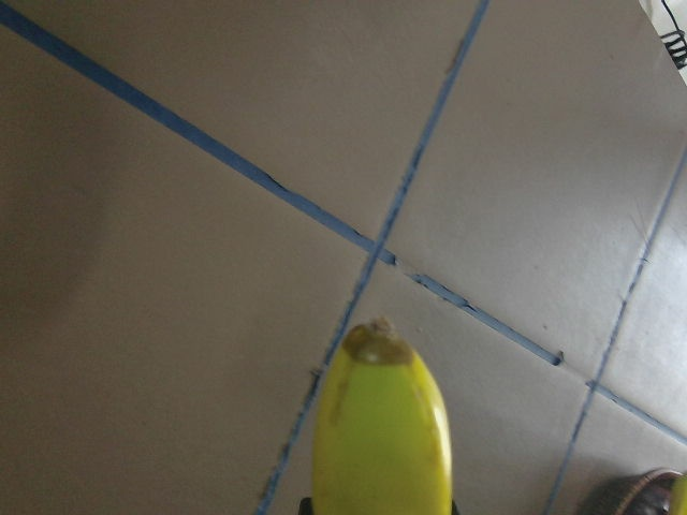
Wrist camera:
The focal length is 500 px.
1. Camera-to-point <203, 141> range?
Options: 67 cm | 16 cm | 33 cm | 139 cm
33 cm
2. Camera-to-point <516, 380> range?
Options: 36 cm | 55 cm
55 cm
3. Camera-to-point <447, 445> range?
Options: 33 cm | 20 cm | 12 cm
12 cm
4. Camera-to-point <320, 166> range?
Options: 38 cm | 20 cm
38 cm
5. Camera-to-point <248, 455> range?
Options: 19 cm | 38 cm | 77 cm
38 cm
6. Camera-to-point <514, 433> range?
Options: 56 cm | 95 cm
56 cm
